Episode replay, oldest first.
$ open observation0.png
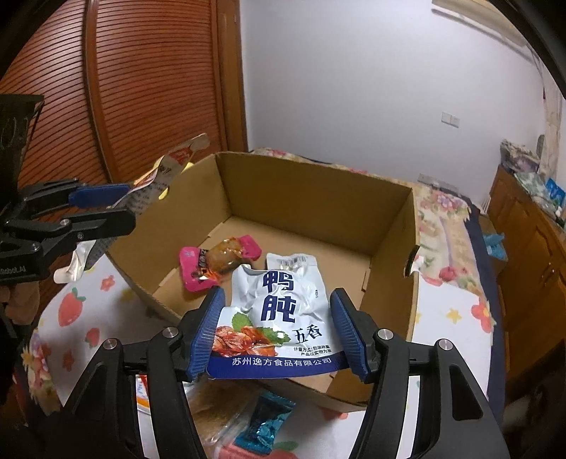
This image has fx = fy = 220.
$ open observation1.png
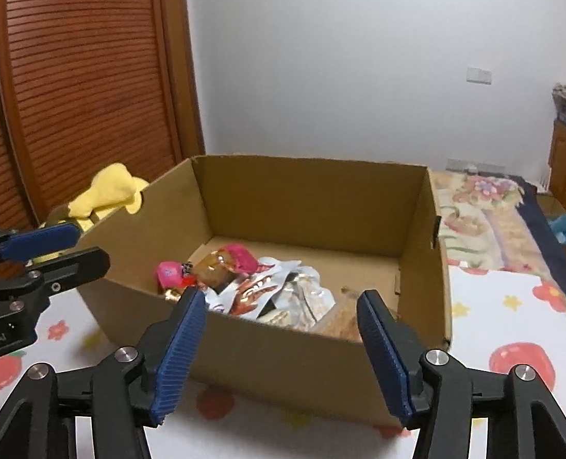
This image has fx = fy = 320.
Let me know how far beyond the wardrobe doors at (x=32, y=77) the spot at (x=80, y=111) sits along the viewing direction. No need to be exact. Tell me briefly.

202 millimetres.

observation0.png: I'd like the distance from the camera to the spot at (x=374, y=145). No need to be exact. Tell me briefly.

Maybe 1666 millimetres.

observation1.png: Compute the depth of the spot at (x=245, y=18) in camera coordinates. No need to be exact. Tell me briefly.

1756 millimetres or so.

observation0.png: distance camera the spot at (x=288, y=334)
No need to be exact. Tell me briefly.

95 millimetres, roughly.

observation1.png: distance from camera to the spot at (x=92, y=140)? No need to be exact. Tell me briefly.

869 millimetres.

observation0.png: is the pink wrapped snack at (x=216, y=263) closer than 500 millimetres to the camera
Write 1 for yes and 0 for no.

1

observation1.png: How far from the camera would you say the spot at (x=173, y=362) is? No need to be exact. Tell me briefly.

84 millimetres or so.

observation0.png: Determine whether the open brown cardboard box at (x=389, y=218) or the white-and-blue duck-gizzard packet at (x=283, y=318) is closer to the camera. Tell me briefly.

Closer: the white-and-blue duck-gizzard packet

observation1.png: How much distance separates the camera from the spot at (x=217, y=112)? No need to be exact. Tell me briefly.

Somewhere near 2213 millimetres.

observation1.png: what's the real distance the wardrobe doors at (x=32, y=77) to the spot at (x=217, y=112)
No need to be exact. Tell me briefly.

Roughly 1693 millimetres in a straight line.

